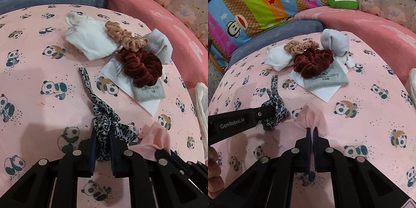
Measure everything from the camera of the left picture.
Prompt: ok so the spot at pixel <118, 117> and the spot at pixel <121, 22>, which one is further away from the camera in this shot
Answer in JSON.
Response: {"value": "spot at pixel <121, 22>"}

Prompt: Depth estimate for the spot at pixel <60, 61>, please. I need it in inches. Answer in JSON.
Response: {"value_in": 5.8}

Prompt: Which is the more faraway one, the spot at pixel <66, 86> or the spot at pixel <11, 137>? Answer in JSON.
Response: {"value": "spot at pixel <66, 86>"}

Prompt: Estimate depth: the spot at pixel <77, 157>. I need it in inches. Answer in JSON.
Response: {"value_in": 2.8}

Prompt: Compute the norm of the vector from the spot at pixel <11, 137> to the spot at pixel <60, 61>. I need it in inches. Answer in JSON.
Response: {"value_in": 4.8}

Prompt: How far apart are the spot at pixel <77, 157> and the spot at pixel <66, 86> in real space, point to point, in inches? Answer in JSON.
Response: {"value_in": 3.7}

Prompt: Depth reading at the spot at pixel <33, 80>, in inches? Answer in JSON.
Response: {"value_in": 4.9}

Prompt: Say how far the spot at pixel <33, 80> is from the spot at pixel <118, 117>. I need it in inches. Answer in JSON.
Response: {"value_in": 4.6}

